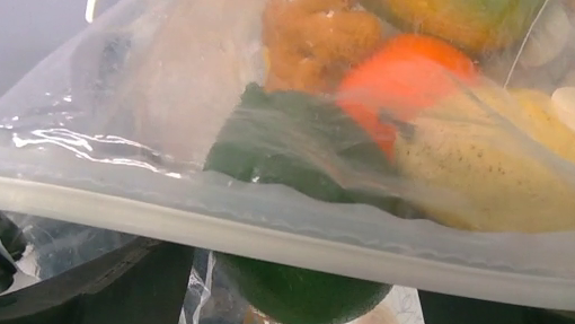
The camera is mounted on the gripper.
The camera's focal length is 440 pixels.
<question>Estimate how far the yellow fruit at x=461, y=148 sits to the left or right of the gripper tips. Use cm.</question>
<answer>Right by 5.2 cm</answer>
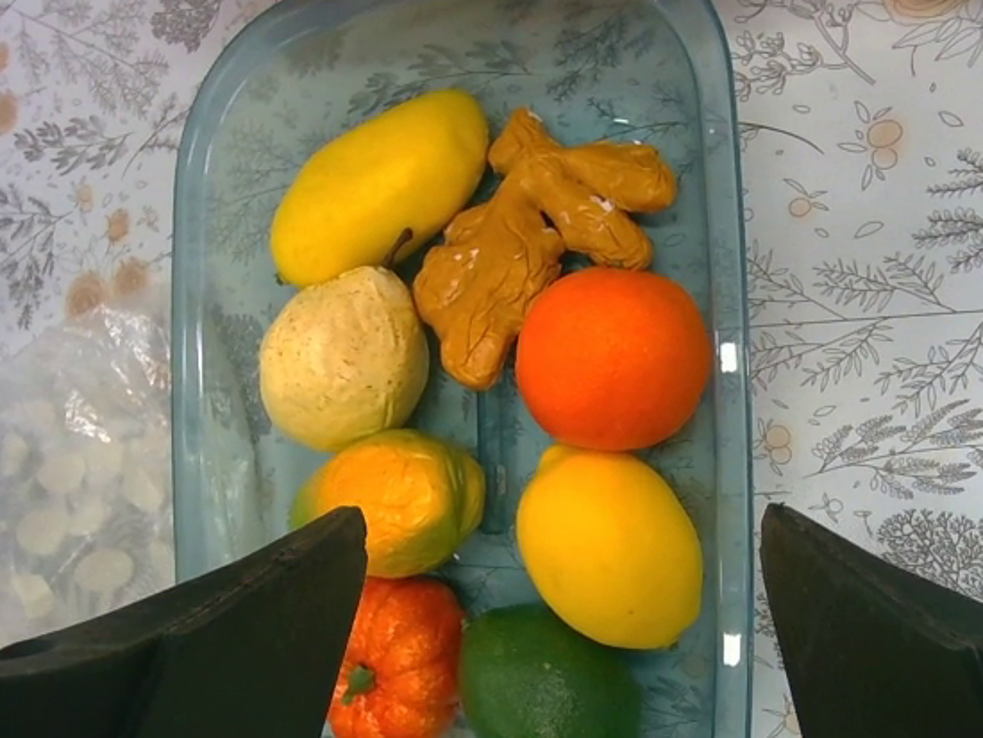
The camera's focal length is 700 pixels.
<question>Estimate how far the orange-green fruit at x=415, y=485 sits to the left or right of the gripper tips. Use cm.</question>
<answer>Left by 6.0 cm</answer>
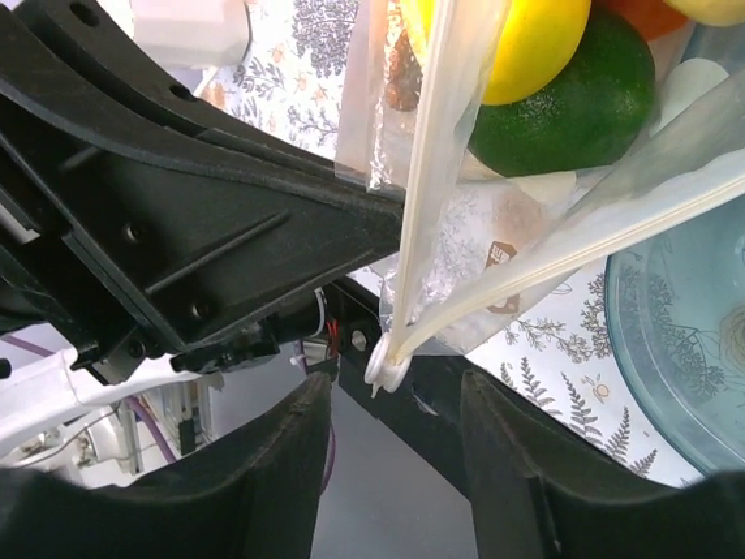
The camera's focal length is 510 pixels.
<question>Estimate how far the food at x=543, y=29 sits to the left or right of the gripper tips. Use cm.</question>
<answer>Right by 4.0 cm</answer>
